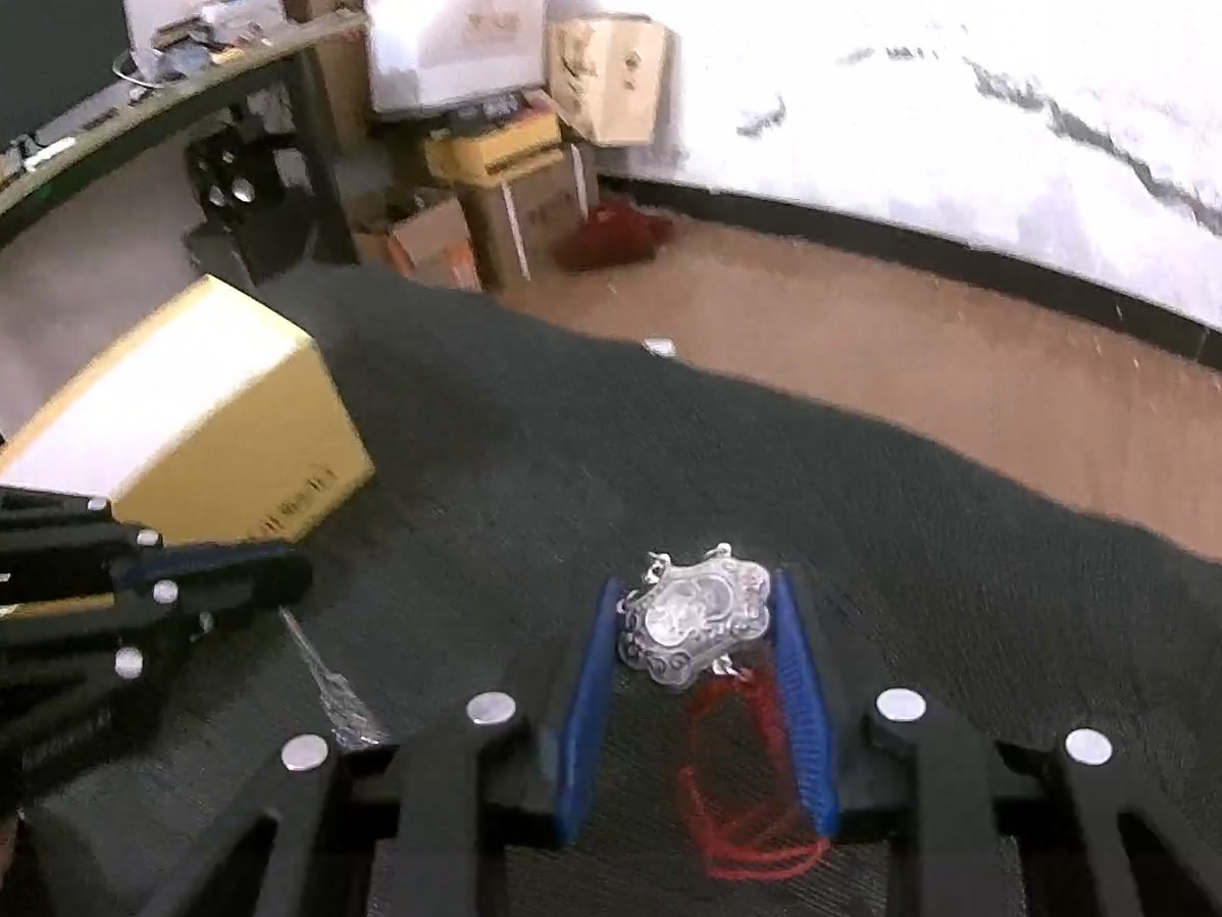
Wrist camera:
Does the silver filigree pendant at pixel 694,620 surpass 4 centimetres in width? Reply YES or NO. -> NO
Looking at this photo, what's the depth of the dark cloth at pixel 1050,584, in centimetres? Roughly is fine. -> About 29 centimetres
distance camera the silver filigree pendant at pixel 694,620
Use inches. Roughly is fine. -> About 5 inches
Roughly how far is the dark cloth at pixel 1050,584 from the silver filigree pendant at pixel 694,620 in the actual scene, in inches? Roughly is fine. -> About 10 inches
